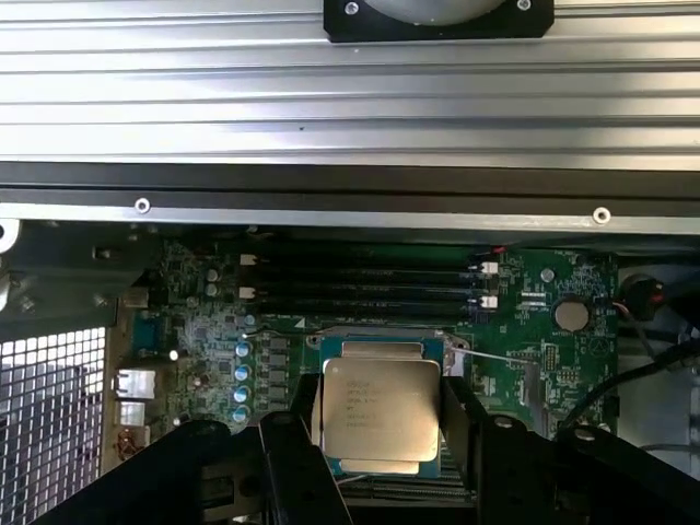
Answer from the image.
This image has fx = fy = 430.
Q: Let me know the depth of point (x=345, y=95).
A: 0.31 m
Q: Compute the norm of the vector from the cpu near (x=382, y=408) to point (x=528, y=117).
A: 0.26 m
Q: Verify: point (x=528, y=117) has smaller depth from the camera than the cpu near (x=382, y=408). Write 1 for yes and 0 for no.
A: 0
